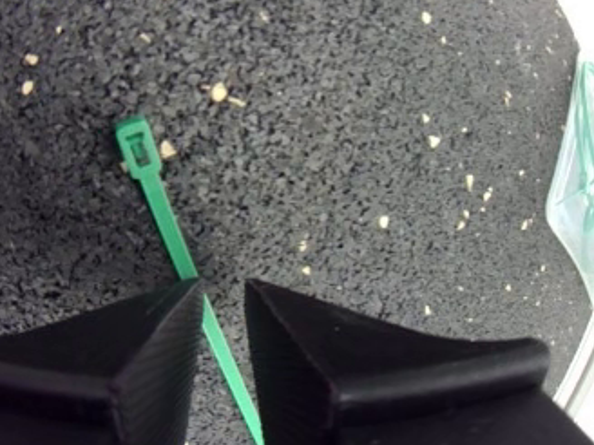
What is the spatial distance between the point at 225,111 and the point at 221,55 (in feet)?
0.053

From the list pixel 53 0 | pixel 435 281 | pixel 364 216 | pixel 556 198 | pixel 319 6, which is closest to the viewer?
pixel 53 0

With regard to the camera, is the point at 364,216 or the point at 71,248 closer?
the point at 71,248

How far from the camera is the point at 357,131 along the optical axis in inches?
5.38

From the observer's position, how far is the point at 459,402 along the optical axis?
4.3 cm

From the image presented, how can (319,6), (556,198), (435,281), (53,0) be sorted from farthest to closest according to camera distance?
1. (556,198)
2. (435,281)
3. (319,6)
4. (53,0)

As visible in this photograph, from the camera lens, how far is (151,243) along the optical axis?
0.356 ft

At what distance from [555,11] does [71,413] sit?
30.7 centimetres

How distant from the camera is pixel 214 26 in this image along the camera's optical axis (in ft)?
0.343

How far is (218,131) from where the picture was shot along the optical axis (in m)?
0.112

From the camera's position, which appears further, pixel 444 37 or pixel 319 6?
pixel 444 37

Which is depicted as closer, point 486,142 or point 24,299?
point 24,299

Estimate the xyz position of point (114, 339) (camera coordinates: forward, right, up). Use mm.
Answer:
(55, -26, -18)

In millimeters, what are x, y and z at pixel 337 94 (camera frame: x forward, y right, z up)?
(130, 14, 41)

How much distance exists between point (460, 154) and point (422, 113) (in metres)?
0.031

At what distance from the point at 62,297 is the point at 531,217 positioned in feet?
0.773

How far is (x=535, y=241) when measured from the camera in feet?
0.737

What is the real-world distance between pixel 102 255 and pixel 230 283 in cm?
4.0

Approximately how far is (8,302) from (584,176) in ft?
0.918

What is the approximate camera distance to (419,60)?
0.146m

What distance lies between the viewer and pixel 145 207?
10.6 centimetres

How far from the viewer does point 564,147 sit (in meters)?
0.222

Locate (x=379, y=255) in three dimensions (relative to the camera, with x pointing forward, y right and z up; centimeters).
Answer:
(15.3, 3.1, -1.3)
